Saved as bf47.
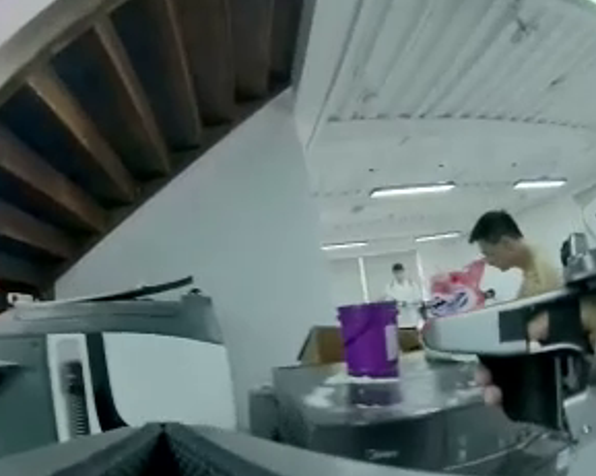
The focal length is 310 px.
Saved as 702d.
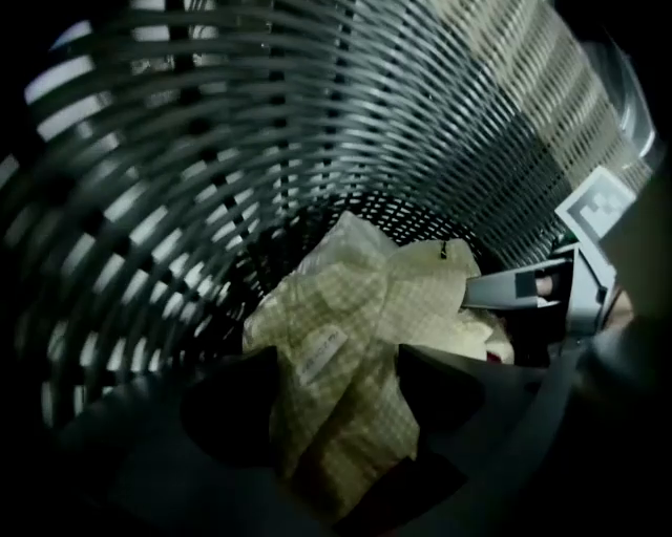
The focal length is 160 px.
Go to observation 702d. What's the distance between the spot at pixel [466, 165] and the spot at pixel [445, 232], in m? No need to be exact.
0.1 m.
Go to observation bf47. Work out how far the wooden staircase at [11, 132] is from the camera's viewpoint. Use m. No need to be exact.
0.8 m.
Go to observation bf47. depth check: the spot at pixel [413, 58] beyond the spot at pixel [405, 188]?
No.
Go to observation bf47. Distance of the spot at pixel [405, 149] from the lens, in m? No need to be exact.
3.6 m.
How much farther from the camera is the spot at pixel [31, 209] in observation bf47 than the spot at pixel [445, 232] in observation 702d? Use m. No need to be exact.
0.9 m.
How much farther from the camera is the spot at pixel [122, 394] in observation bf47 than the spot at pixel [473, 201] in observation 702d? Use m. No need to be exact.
0.3 m.
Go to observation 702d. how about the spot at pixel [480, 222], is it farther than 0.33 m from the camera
No.
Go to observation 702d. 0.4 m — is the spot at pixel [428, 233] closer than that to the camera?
Yes.
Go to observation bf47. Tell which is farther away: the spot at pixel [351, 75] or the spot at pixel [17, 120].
The spot at pixel [351, 75].
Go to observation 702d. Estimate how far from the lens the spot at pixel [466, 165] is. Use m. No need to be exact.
0.1 m.
